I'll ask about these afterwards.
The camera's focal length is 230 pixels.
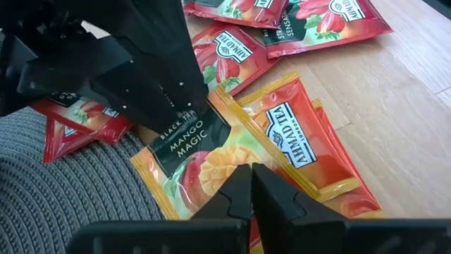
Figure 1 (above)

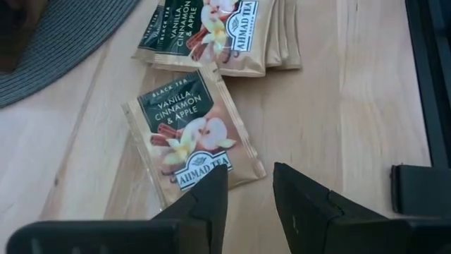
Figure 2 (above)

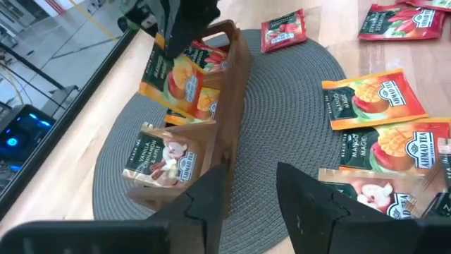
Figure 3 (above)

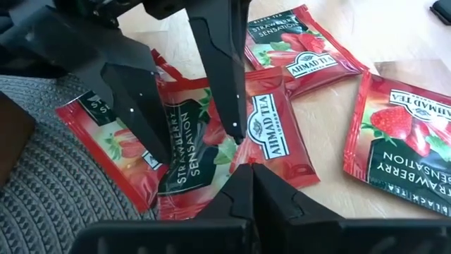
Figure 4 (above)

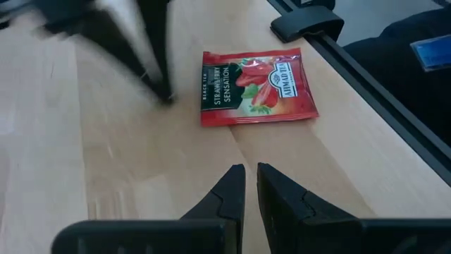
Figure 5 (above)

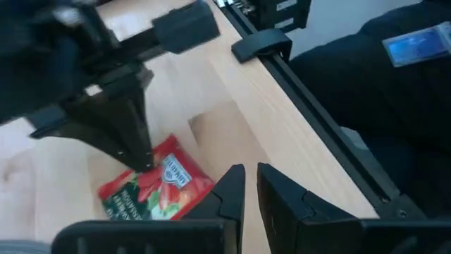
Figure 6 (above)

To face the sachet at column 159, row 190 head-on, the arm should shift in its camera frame down.
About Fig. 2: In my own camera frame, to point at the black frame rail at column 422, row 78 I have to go up.
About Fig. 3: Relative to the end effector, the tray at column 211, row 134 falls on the left.
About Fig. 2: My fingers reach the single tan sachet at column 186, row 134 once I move 35 mm to the left, 4 mm up and 36 mm forward.
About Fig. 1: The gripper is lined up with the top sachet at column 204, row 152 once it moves 22 mm to the left and 2 mm up.
